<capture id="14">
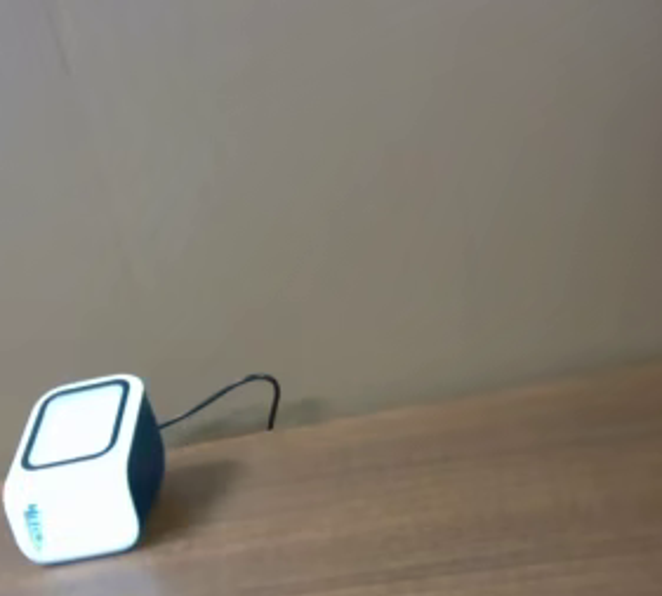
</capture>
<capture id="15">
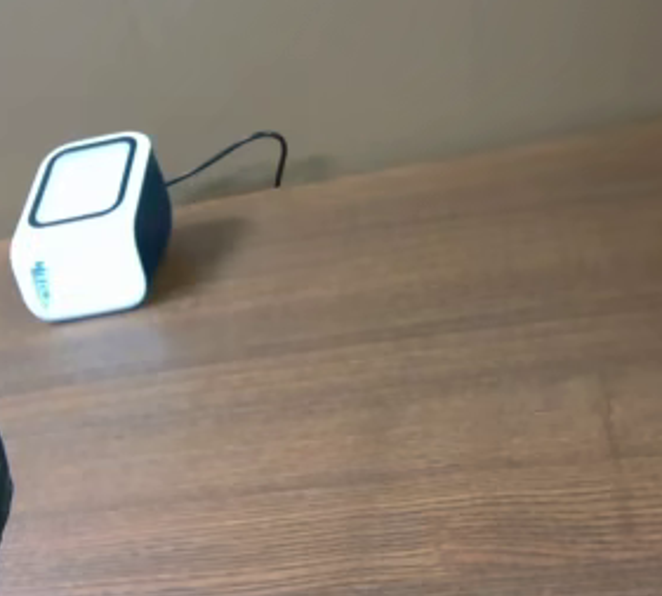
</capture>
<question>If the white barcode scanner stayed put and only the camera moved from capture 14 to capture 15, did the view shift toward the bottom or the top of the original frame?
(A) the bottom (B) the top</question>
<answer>A</answer>
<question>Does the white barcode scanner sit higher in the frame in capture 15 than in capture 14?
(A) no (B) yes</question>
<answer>B</answer>
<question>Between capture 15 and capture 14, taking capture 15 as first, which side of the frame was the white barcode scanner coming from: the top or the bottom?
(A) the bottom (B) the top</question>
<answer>B</answer>
